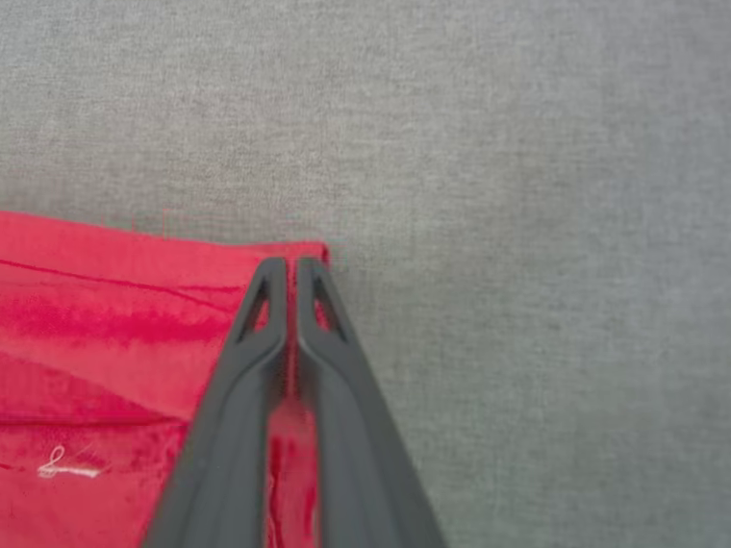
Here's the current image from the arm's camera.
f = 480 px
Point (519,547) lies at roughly sixteen centimetres from the camera.
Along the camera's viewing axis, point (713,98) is eighteen centimetres out.
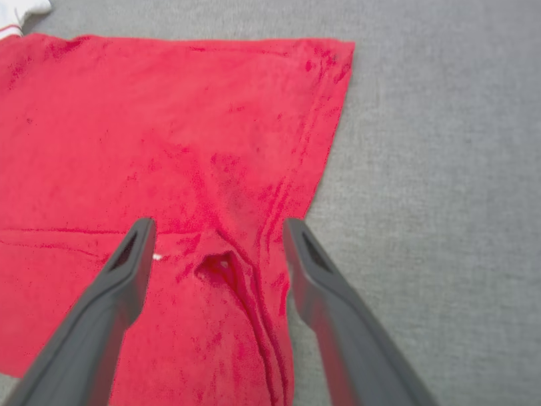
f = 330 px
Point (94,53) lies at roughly twenty-four centimetres from the camera.
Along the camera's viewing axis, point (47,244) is eighteen centimetres out.
